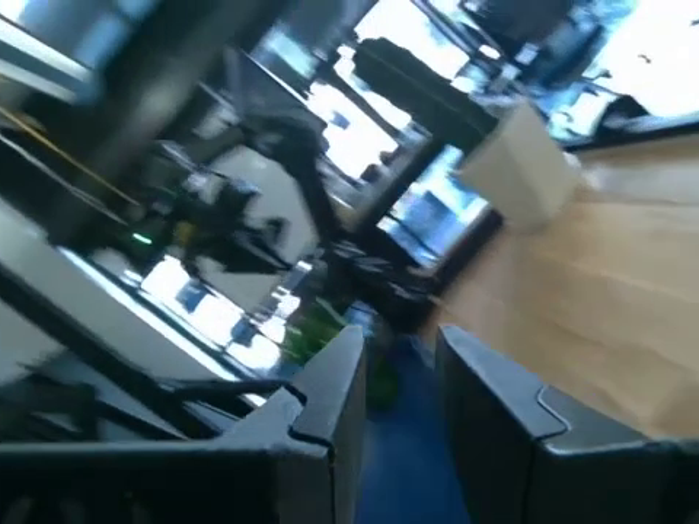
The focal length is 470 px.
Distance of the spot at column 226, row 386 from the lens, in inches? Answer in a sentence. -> The estimated depth of the spot at column 226, row 386 from the camera is 30.8 inches.
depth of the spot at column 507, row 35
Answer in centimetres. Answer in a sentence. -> From where the picture was taken, the spot at column 507, row 35 is about 327.8 centimetres away.
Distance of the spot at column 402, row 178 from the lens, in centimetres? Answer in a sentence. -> In camera coordinates, the spot at column 402, row 178 has a depth of 116.8 centimetres.
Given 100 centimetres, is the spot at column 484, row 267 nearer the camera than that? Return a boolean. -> true
